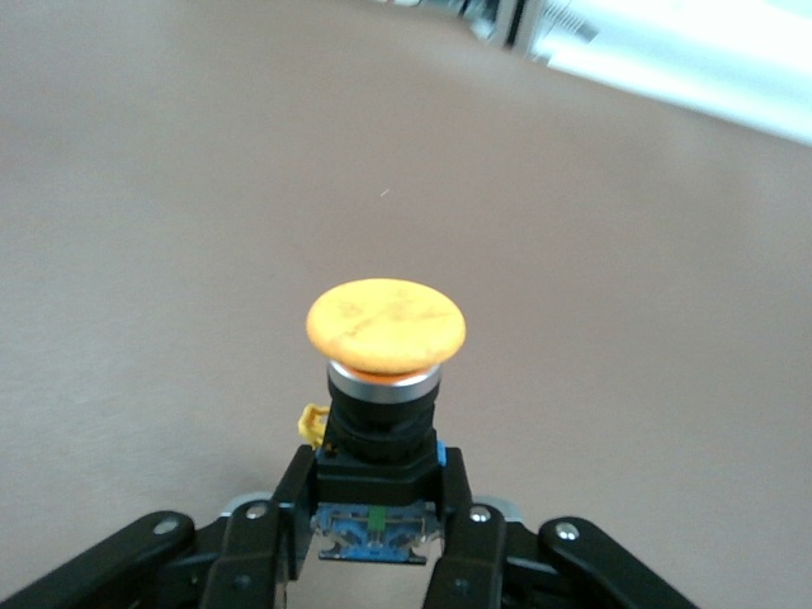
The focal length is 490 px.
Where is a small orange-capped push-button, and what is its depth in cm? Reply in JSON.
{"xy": [385, 329], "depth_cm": 11.5}
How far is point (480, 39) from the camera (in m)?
0.541
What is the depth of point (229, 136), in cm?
37.9
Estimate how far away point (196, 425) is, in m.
0.235
